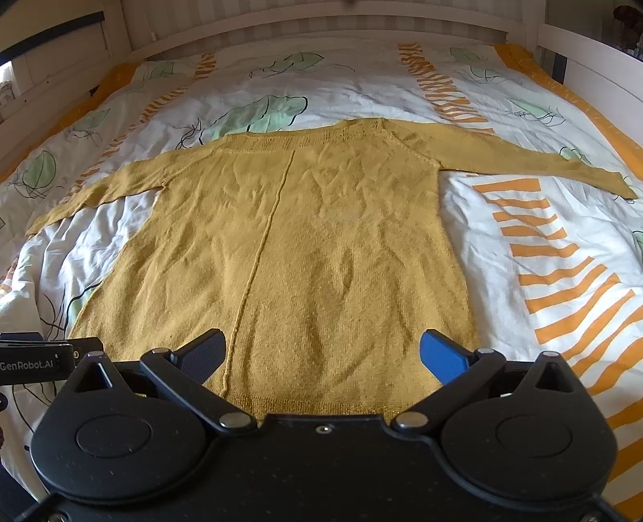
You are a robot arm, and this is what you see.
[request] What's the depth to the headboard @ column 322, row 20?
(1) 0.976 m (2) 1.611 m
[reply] 1
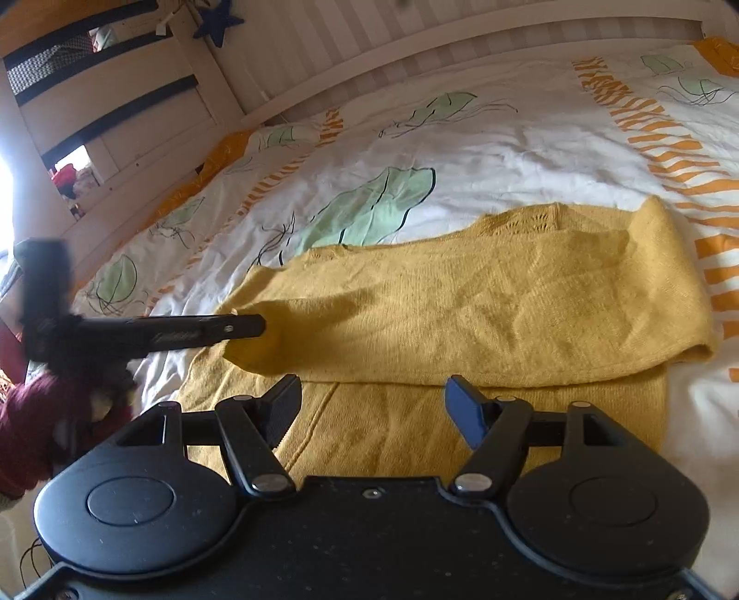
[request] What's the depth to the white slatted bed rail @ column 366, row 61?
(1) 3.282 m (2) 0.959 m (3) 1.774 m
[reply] 2
